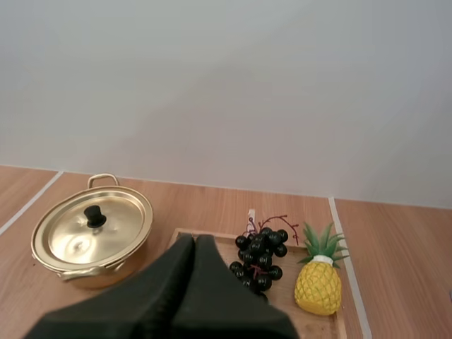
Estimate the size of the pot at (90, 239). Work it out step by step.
Physical span ≈ 17.0 cm
Edge pixels: (58, 203), (139, 266)
Span in the image = sqrt((139 - 58)^2 + (266 - 203)^2) = 103 px
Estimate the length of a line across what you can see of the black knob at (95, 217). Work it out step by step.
Physical span ≈ 3.4 cm
Edge pixels: (92, 205), (98, 227)
Span in the image = sqrt((98 - 92)^2 + (227 - 205)^2) = 23 px
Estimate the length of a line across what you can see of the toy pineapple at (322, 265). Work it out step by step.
Physical span ≈ 13.1 cm
Edge pixels: (315, 313), (328, 225)
Span in the image = sqrt((328 - 315)^2 + (313 - 225)^2) = 89 px
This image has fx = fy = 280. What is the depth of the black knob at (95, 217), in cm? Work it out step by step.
Depth = focal length * physical span / span in the image = 280 * 3.4 / 23 = 41.4 cm
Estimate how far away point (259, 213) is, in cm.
54.3
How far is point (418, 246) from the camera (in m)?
0.479
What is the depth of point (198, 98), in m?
0.486
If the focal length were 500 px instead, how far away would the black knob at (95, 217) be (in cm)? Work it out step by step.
Depth = focal length * physical span / span in the image = 500 * 3.4 / 23 = 73.9 cm
